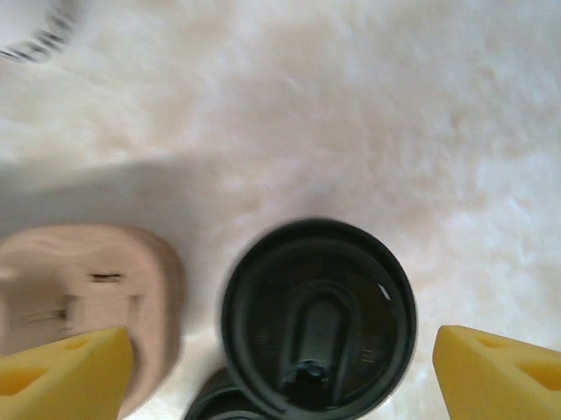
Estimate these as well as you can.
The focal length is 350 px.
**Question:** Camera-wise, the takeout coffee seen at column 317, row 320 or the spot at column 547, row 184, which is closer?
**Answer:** The takeout coffee seen at column 317, row 320.

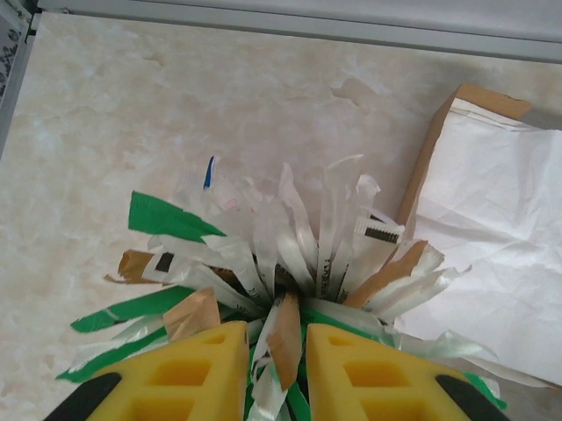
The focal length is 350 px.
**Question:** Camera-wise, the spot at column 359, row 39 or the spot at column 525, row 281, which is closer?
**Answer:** The spot at column 525, row 281.

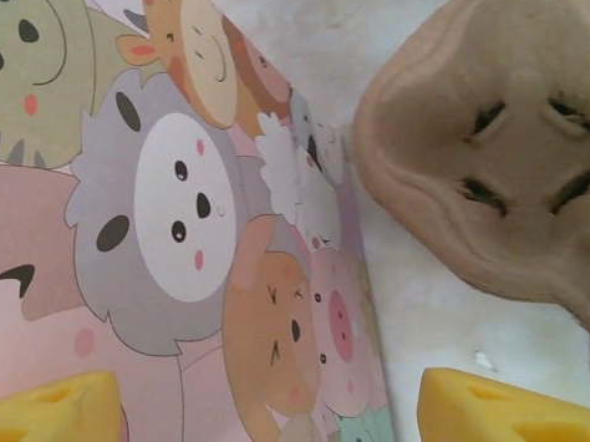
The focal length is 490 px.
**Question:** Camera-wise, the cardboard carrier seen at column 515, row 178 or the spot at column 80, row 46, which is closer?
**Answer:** The spot at column 80, row 46.

